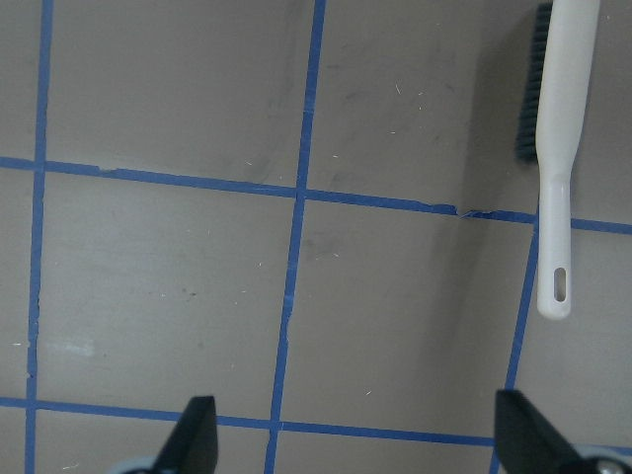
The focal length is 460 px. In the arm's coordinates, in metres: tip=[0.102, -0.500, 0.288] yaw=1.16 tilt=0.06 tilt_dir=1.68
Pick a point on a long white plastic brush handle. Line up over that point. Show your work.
Long white plastic brush handle: at (574, 17)
Where the gripper would land: (317, 275)
Gap right in the image ~ 0.210 m
Gap up in the image ~ 0.216 m
Image right, in the arm's axes = (cos(yaw), sin(yaw)) = (cos(1.16), sin(1.16)) = (0.399, 0.917)
Image up, in the arm's axes = (-sin(yaw), cos(yaw)) = (-0.917, 0.399)
Move = gap right * image right + gap up * image up = 0.210 * (0.399, 0.917) + 0.216 * (-0.917, 0.399) = (-0.114, 0.279) m
Goal = tip + move = (0.102, -0.500) + (-0.114, 0.279) = (-0.012, -0.221) m
Length of the move = sqrt((-0.114)**2 + 0.279**2) = 0.301 m
Lined up before the move (within 0.02 m)? 0.301 >= 0.02, so no
